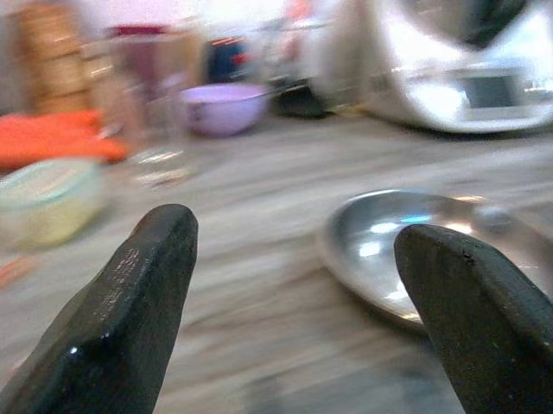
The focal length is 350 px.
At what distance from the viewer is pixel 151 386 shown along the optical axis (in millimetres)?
70

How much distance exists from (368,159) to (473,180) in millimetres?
120

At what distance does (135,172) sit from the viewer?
40.4cm

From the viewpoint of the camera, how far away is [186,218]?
0.303 feet

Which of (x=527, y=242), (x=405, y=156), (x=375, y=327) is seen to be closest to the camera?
(x=375, y=327)

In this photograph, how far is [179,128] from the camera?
359mm

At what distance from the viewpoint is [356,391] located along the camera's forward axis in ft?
0.525

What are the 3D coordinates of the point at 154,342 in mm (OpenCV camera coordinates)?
(-24, 27, 68)

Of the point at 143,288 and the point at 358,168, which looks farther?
the point at 358,168

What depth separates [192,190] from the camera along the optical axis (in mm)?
360

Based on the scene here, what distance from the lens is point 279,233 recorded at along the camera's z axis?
280 mm

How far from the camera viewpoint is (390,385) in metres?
0.162

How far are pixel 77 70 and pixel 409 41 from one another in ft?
1.695

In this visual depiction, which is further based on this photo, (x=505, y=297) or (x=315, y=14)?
(x=315, y=14)

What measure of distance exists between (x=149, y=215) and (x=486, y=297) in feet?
0.259

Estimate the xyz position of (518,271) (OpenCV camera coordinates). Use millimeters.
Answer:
(48, 13, 70)

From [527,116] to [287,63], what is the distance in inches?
15.95

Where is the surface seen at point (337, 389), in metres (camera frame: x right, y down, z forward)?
(0.027, 0.085, 0.161)

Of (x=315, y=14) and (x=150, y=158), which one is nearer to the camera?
(x=150, y=158)

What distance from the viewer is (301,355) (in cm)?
17.8

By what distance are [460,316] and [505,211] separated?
0.213 metres

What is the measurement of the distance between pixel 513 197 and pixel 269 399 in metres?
0.305

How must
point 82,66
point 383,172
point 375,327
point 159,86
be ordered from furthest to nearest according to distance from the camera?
1. point 82,66
2. point 383,172
3. point 159,86
4. point 375,327
